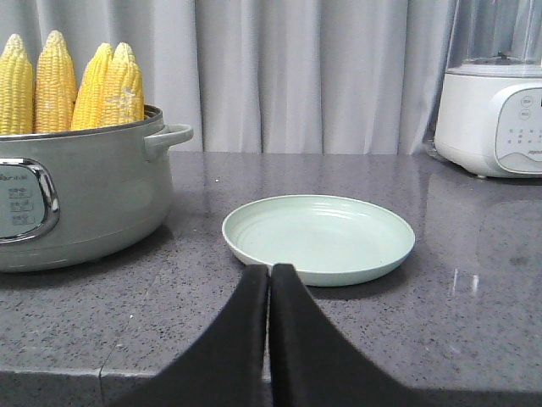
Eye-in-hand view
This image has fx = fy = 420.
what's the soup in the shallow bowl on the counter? no soup, the bowl is empty
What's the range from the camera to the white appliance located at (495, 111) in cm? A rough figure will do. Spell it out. Sixty-four centimetres.
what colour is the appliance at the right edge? white
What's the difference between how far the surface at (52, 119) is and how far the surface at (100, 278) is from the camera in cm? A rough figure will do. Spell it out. Ten centimetres.
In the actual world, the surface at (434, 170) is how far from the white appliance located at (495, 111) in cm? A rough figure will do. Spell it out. Fifteen centimetres.
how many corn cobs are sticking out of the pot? There are four corn cobs.
